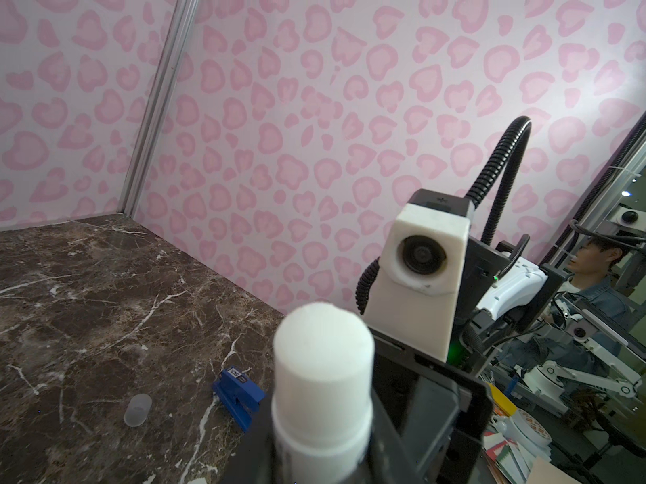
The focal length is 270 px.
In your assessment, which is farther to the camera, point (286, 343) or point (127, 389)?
point (127, 389)

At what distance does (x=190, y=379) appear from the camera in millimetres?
429

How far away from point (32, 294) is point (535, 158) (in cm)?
98.9

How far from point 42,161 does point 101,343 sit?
0.381 metres

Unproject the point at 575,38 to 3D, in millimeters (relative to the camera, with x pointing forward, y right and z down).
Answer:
(570, 524, -395)

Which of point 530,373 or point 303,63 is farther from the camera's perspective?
point 530,373

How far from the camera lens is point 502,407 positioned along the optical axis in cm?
82.5

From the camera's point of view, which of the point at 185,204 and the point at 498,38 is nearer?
the point at 498,38

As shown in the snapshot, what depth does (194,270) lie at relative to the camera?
0.672 m

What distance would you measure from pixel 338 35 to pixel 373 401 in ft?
2.414

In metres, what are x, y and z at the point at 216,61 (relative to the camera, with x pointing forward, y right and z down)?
(0.670, -0.265, -0.420)

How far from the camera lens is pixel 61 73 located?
1.584 feet

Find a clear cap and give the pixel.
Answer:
(137, 409)

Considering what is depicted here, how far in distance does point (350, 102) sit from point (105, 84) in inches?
20.95

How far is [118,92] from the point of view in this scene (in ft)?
1.965

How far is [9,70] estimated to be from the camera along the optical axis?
418mm

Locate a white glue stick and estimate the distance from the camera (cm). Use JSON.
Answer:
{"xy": [323, 377], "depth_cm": 5.5}

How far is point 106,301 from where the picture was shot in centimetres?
46.9

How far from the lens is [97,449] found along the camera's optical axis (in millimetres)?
301
